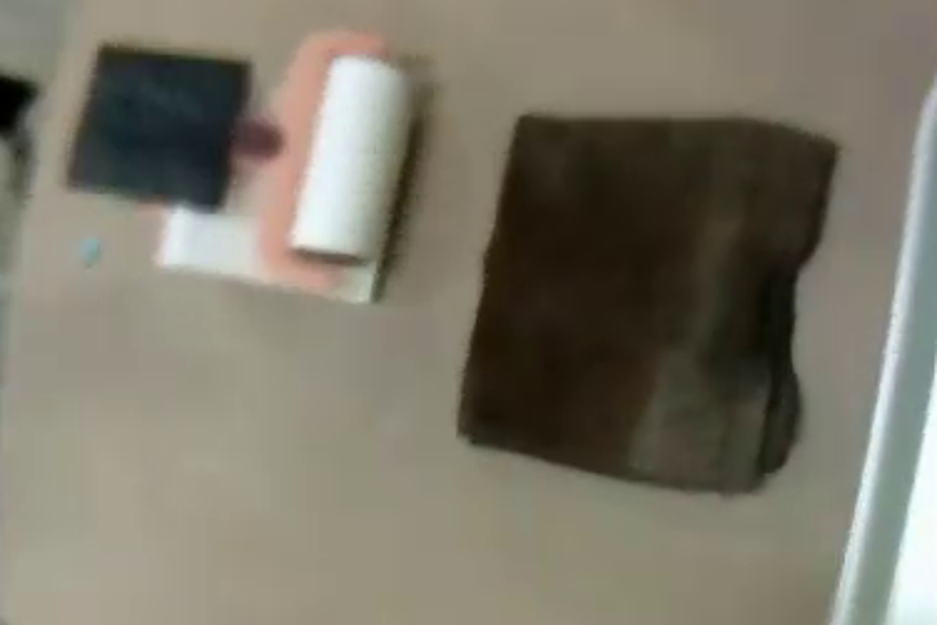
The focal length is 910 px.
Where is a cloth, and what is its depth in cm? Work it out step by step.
Location: (651, 295)
Edges: (619, 479), (671, 119)
Apparent size = sqrt((671 - 619)**2 + (479 - 119)**2) = 364 px
True size ~ 16.4 cm
Depth = focal length * true size / apparent size = 910 * 16.4 / 364 = 41.0 cm
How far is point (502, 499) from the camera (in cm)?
44.0
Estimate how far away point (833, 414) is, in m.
0.363
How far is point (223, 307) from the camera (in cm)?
56.0
